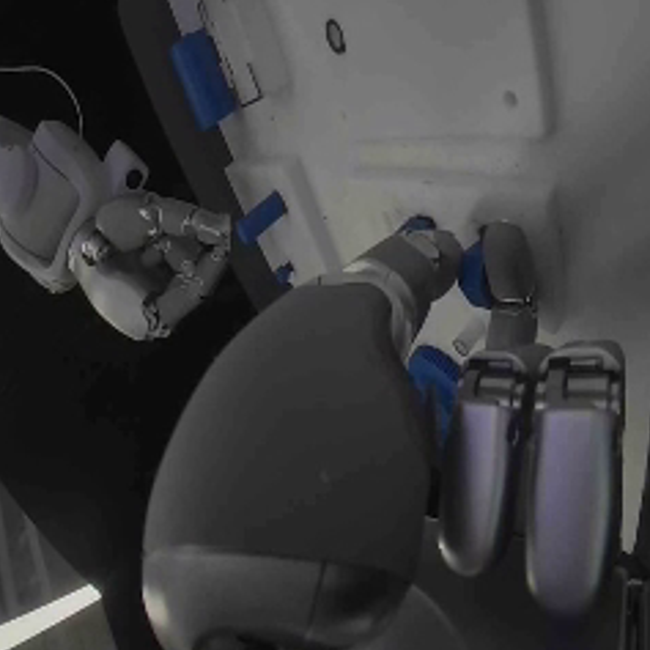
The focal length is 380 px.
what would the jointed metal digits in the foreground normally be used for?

They're robot fingers, normally used for gripping and handling objects.

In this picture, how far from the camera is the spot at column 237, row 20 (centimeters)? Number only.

17.7

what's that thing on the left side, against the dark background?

It's another robotic hand, pale grey with its jointed fingers curled.

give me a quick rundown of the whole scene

A dark grey robot hand is in the foreground, with its fingertips at a blue part on a white panel. The panel has several other blue parts on it, and a second, paler robot hand is off to the left. The lighting is dim and the background on the left is mostly black.

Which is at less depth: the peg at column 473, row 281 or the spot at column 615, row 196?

spot at column 615, row 196

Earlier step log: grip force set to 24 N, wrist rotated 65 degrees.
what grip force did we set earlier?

The grip force was set to 24 N.

